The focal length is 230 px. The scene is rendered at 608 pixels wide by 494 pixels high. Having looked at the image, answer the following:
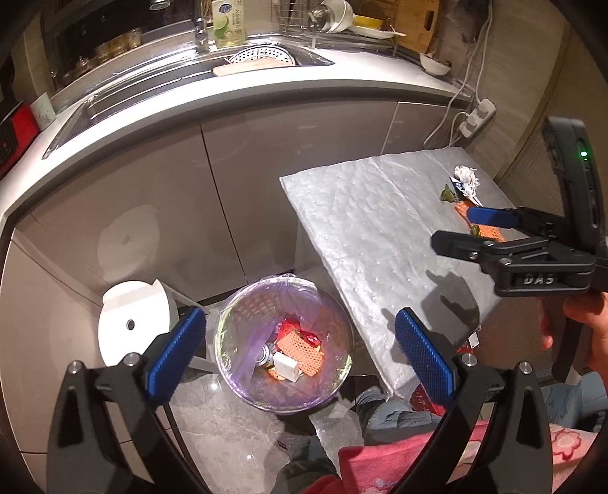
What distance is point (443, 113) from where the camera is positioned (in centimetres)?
51.2

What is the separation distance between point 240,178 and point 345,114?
0.871 feet

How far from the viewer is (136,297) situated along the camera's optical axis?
53.8 centimetres

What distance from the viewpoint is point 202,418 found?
713 mm

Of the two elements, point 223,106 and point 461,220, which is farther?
point 461,220

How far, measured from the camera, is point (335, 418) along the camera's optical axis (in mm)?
755

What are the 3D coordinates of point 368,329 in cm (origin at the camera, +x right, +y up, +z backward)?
(8.6, -10.4, -27.6)

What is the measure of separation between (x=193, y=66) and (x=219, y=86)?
0.439m

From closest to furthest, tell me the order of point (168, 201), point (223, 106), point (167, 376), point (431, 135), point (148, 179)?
point (167, 376) → point (223, 106) → point (148, 179) → point (168, 201) → point (431, 135)

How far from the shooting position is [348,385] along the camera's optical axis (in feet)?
2.732

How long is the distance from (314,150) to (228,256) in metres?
0.415

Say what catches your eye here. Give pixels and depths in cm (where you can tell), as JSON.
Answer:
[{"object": "orange net", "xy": [300, 351]}, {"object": "bin", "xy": [284, 342], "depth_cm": 57.7}]

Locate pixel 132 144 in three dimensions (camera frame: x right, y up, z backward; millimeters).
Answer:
(-286, 176, -295)

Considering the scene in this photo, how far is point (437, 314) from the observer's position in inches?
11.25

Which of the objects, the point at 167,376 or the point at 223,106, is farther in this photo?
the point at 223,106

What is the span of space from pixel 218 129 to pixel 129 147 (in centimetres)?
16.6

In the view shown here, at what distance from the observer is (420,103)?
18.21 inches

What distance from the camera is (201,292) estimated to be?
32.77 inches
